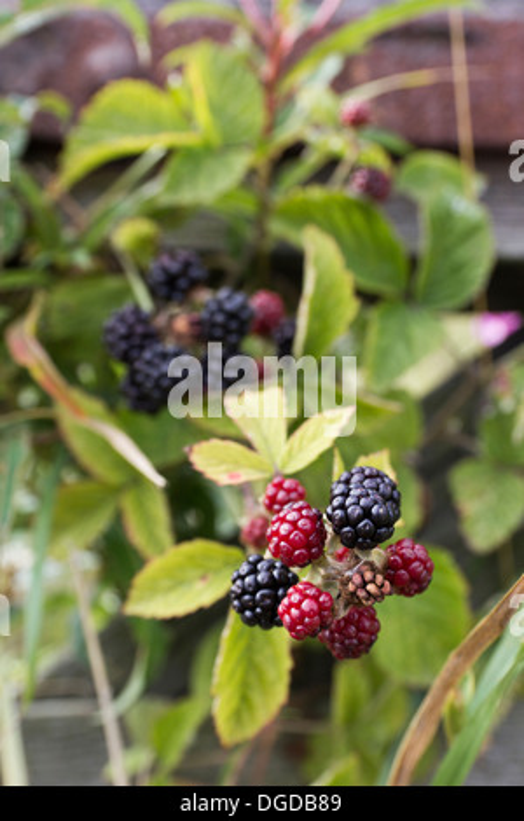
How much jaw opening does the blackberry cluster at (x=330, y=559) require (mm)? 45
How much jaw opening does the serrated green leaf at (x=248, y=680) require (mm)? 21
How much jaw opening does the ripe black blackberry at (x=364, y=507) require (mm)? 19
